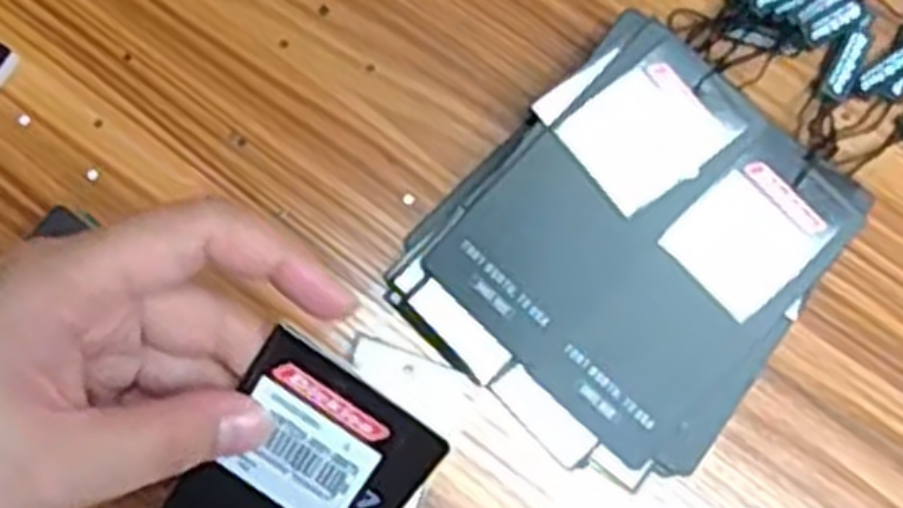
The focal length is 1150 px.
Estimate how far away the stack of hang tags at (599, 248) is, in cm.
36.7
